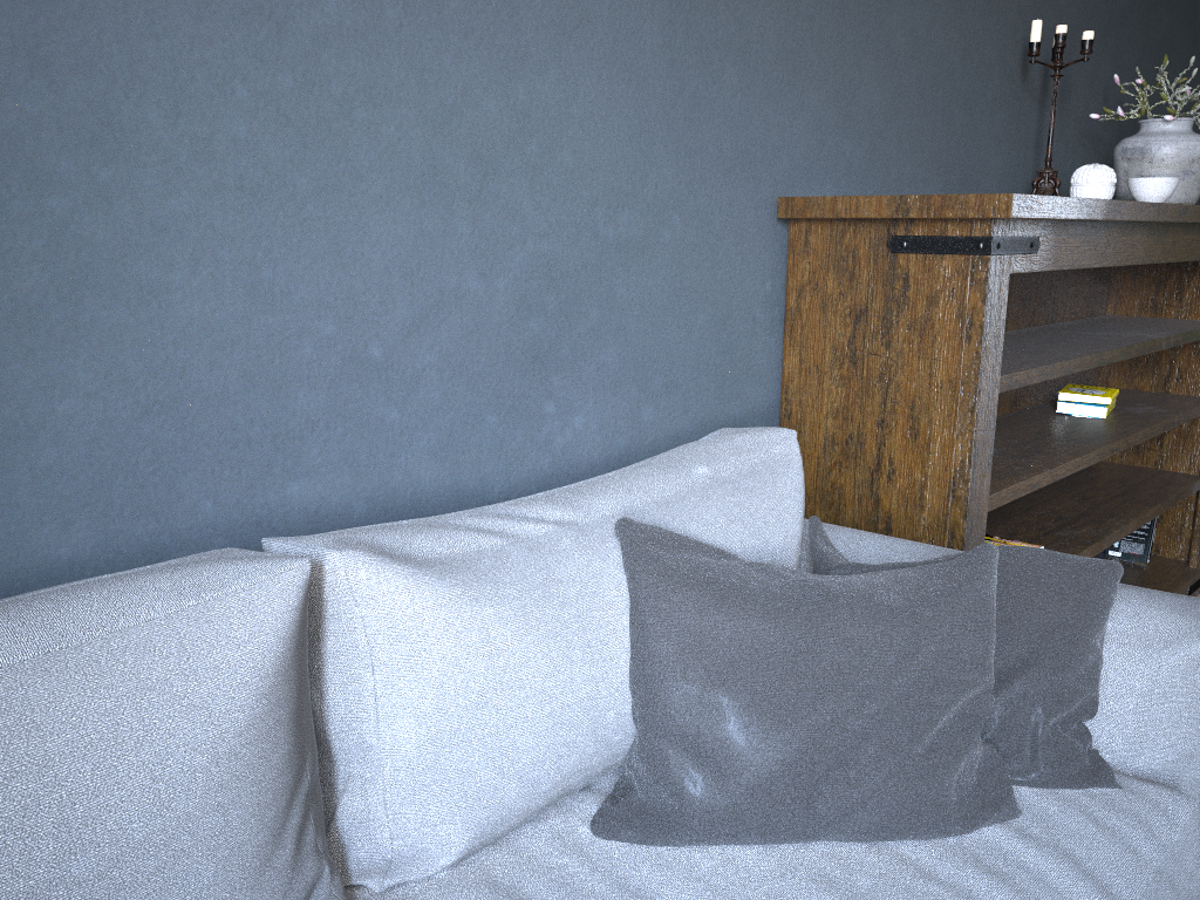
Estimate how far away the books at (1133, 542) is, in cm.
333.0
